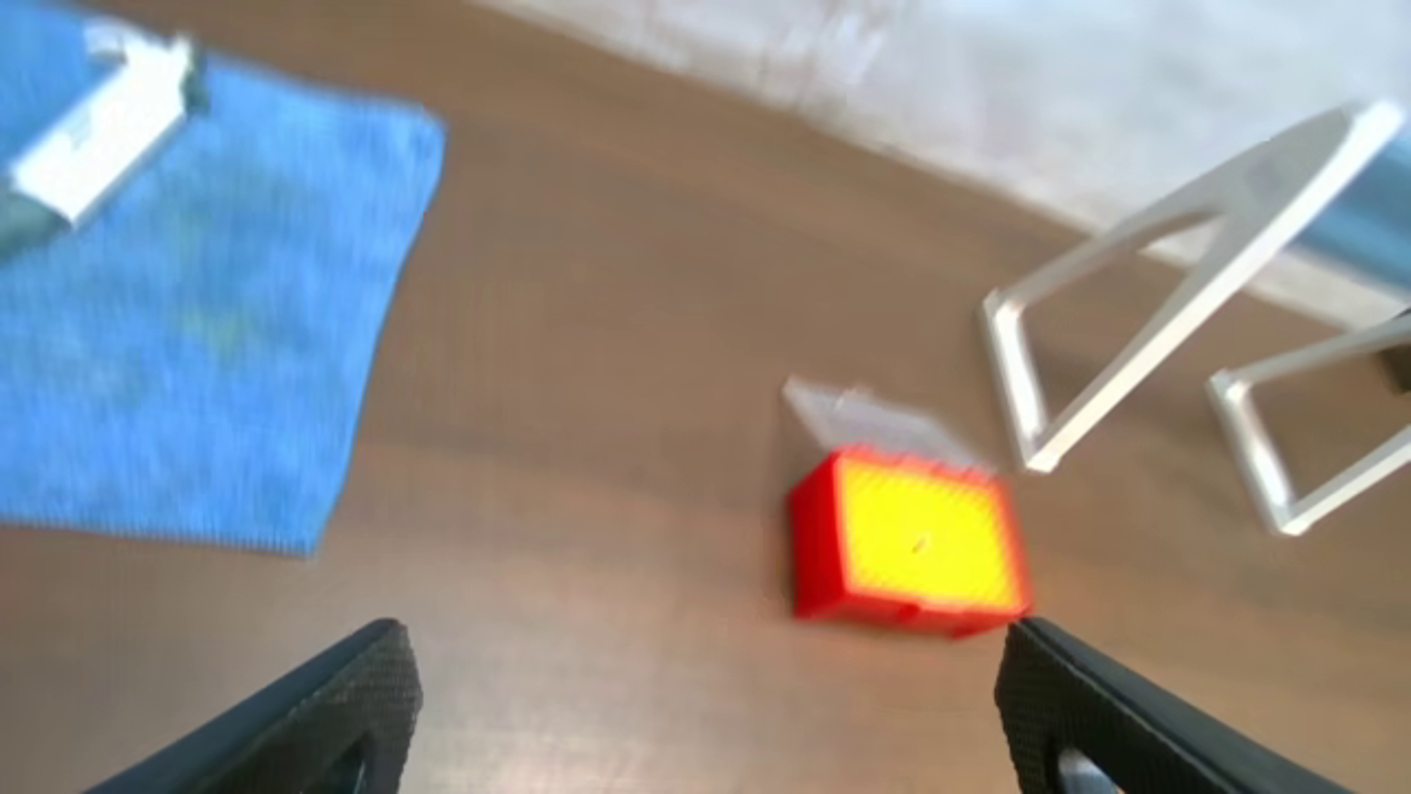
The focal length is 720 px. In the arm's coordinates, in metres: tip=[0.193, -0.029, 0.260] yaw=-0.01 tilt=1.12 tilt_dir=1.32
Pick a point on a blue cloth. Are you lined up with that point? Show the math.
Blue cloth: pixel (192, 312)
Going straight down, the gripper lands: below the picture
Error right in the picture ≈ -0.174 m
Error up in the picture ≈ 0.203 m
Picture right, in the arm's axes = (cos(yaw), sin(yaw)) = (cos(-0.01), sin(-0.01)) = (1.000, -0.010)
Picture up, in the arm's axes = (-sin(yaw), cos(yaw)) = (0.010, 1.000)
Move = error right × picture right + error up × picture up = -0.174 × (1.000, -0.010) + 0.203 × (0.010, 1.000) = (-0.172, 0.205) m
Target = tip + move = (0.193, -0.029) + (-0.172, 0.205) = (0.021, 0.176) m
Distance to move = √((-0.172)² + 0.205²) = 0.268 m
Lined up (within 0.02 m)? 0.268 ≥ 0.02, so no
